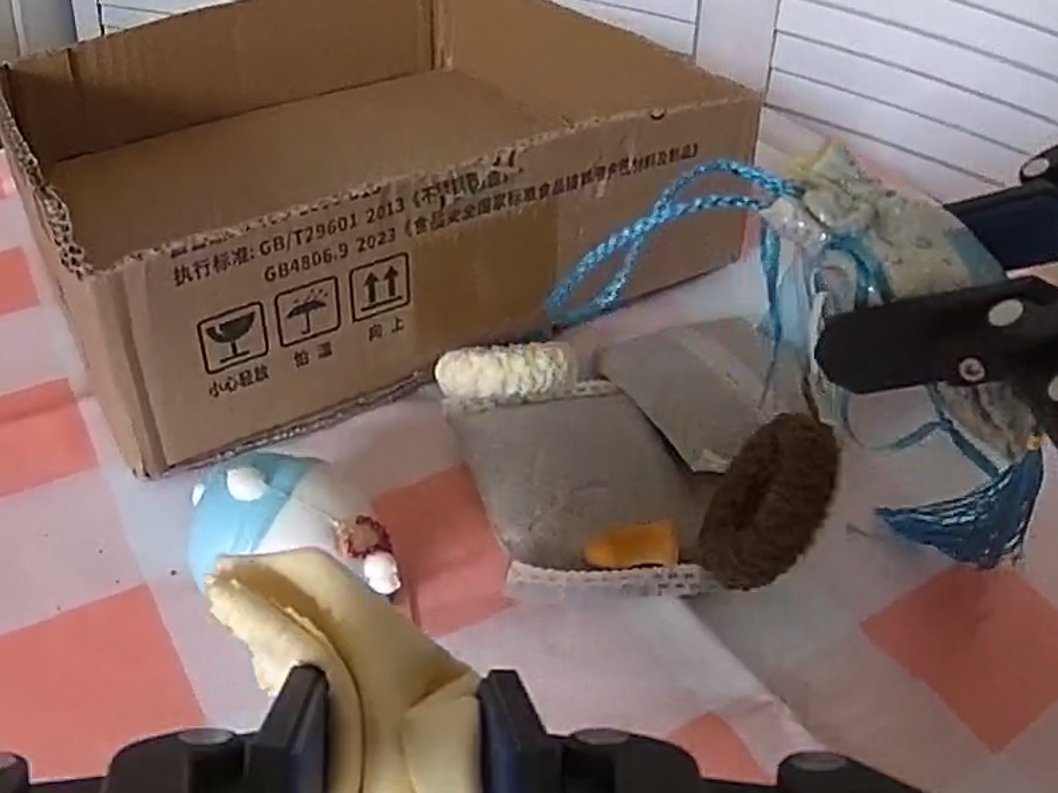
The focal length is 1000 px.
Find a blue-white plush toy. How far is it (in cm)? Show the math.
Position in the image: (265, 501)
Edges: (194, 515), (383, 526)
Span in pixels = sqrt((383 - 194)^2 + (526 - 515)^2) = 189 px
Physical span: about 4.6 cm
Depth = focal length * physical span / span in pixels = 1000 * 4.6 / 189 = 24.3 cm
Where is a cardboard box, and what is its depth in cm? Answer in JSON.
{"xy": [265, 174], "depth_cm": 43.4}
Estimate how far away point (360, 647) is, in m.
0.14
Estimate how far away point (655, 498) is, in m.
0.27
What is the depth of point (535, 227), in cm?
31.1
